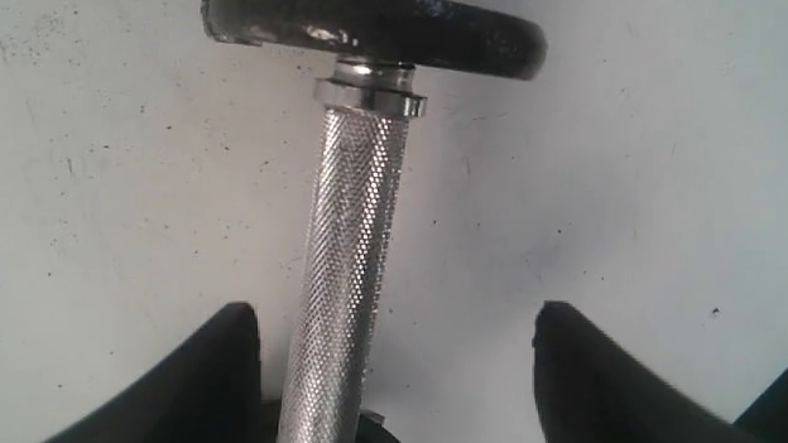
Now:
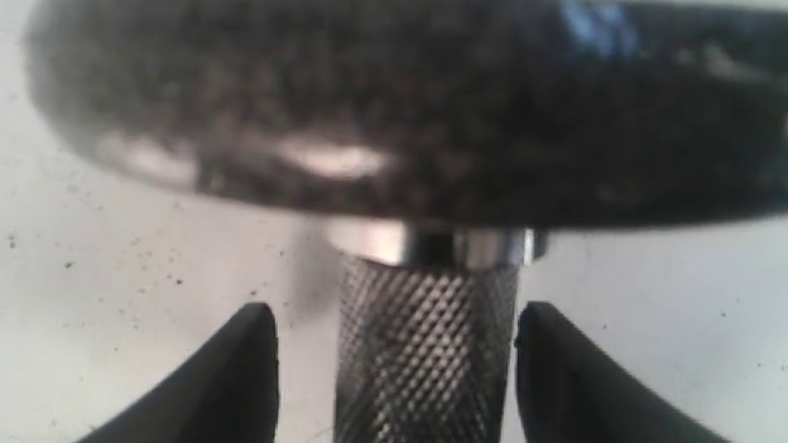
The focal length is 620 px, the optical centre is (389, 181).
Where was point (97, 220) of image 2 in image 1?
[186, 108]
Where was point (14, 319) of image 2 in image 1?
[133, 157]
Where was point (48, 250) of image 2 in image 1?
[158, 120]
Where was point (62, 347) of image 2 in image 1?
[156, 179]
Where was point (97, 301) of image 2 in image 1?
[179, 155]
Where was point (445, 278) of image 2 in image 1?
[370, 122]
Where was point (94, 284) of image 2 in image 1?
[179, 145]
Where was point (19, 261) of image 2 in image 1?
[141, 124]
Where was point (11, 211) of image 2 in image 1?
[142, 95]
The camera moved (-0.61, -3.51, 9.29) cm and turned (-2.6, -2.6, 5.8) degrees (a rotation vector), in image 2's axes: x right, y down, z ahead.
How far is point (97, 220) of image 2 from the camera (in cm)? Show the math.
Match in image 1: (186, 108)
Lens distortion: small
Without the rotation = (186, 108) rotated by (2.6, 2.6, -5.8) degrees = (208, 100)
Parallax in y = 100 - 220 = -120 px
Pixels from centre = 100 - 181 = -81 px
Depth = (focal length * move down - pixels from centre * move ahead) / parallax = (620 * (-3.51) - (-81) * 9.29) / (-120) = (-2176.2 - (-752.49)) / (-120) = -1423.71 / (-120) = 11.9 cm
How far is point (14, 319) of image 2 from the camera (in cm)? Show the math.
Match in image 1: (133, 157)
Lens distortion: small
Without the rotation = (133, 157) rotated by (2.6, 2.6, -5.8) degrees = (162, 154)
Parallax in y = 154 - 319 = -165 px
Pixels from centre = 154 - 181 = -27 px
Depth = (focal length * move down - pixels from centre * move ahead) / parallax = (620 * (-3.51) - (-27) * 9.29) / (-165) = (-2176.2 - (-250.83)) / (-165) = -1925.37 / (-165) = 11.7 cm
